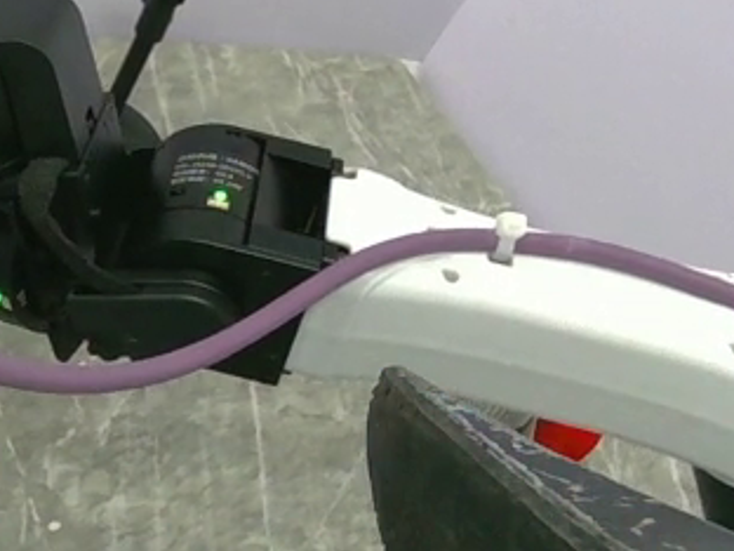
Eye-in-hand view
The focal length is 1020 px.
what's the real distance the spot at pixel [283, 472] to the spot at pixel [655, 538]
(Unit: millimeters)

Roughly 596 millimeters in a straight line.

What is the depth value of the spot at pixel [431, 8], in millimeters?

Around 1118 millimeters.

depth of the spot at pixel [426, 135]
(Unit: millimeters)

The camera is 1078 millimeters from the spot at pixel [426, 135].

